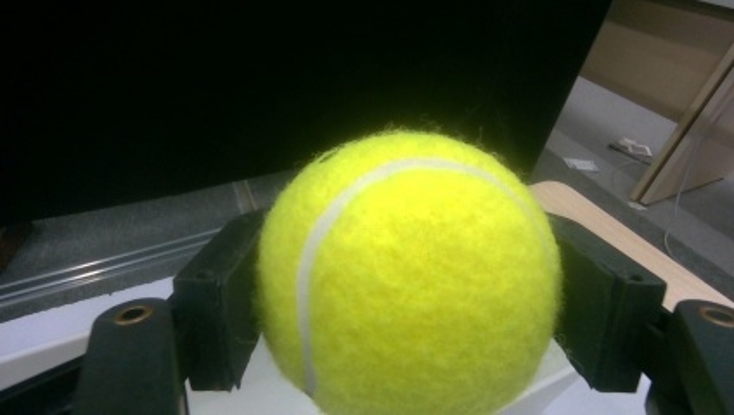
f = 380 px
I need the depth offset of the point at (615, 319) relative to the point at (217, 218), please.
roughly -1187 mm
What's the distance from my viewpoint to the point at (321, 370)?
roughly 70 mm
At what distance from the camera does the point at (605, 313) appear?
roughly 71 mm
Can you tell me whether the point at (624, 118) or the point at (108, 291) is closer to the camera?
the point at (108, 291)
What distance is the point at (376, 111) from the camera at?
roughly 1221 mm
